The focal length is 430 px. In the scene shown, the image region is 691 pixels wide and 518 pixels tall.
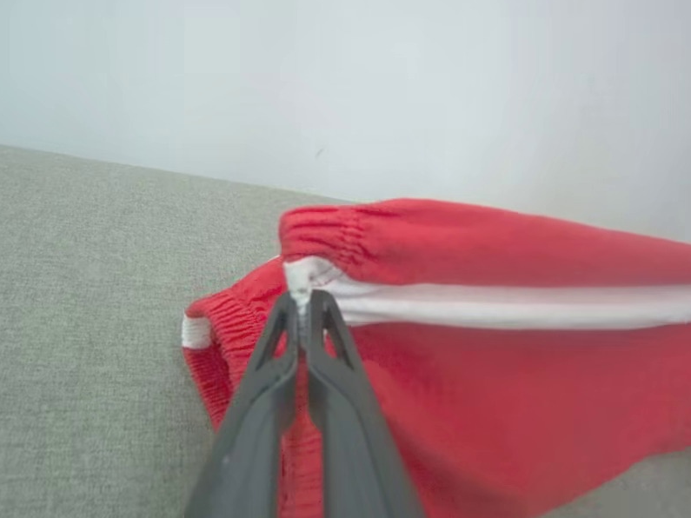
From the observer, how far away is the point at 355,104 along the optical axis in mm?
601

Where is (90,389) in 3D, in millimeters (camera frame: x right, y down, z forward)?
(-108, 55, 163)

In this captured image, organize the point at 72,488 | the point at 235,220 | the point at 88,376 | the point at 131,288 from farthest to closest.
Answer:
1. the point at 235,220
2. the point at 131,288
3. the point at 88,376
4. the point at 72,488

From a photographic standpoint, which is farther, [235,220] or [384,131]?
[384,131]

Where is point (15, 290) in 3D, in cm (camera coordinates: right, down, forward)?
(-16.4, 1.5, 18.9)

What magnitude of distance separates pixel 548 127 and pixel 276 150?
0.442 m

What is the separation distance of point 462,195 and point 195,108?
0.446 m

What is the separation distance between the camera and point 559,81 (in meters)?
0.686

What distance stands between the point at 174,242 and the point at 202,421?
0.453 feet

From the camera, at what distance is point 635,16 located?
26.27 inches

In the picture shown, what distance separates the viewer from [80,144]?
0.503m

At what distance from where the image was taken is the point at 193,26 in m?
0.488

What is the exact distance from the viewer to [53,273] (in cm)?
20.9

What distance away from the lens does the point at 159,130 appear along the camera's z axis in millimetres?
529

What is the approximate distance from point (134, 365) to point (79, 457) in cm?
4.7

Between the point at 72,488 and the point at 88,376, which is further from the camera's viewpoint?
the point at 88,376

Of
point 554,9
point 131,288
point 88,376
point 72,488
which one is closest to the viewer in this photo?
point 72,488

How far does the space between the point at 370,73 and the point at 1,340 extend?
539mm

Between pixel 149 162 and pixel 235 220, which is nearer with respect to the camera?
pixel 235 220

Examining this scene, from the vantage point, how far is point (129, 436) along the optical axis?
15.5 cm

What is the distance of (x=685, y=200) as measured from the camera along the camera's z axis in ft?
3.067

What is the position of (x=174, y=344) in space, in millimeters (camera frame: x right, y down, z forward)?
(-85, 42, 199)

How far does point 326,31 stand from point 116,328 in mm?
476
